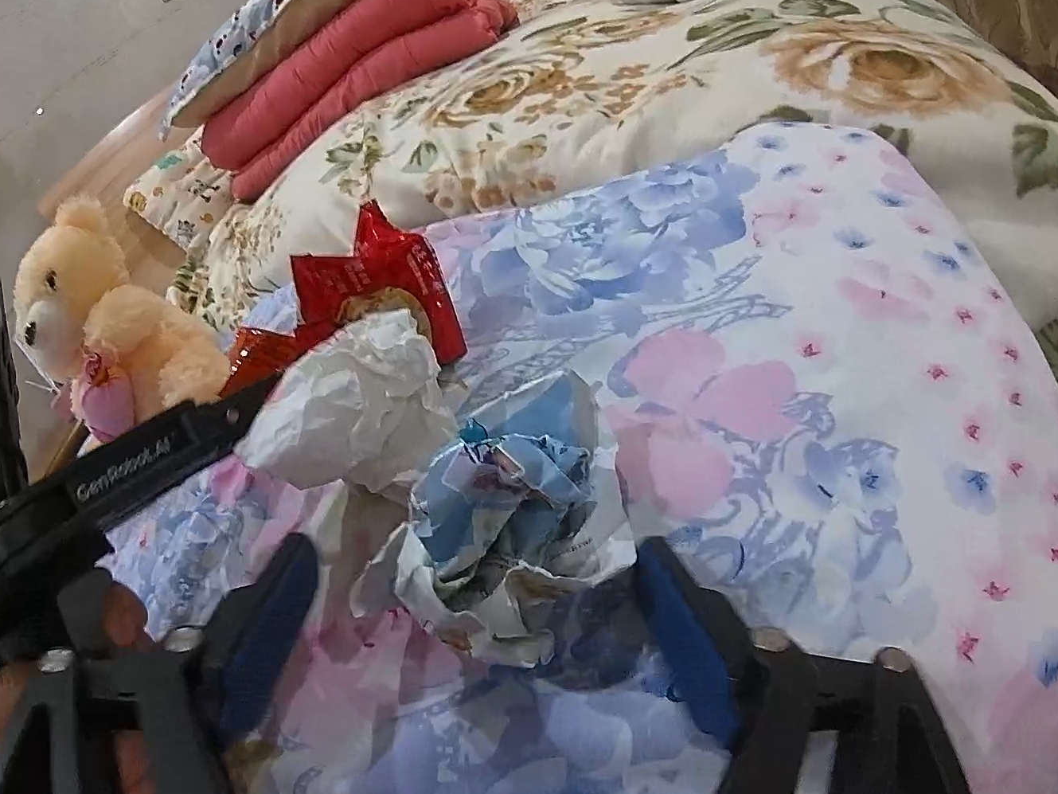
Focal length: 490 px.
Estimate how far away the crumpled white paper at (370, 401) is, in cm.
15.4
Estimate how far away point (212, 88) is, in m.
0.622
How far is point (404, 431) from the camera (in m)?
0.155
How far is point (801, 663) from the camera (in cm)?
6.1
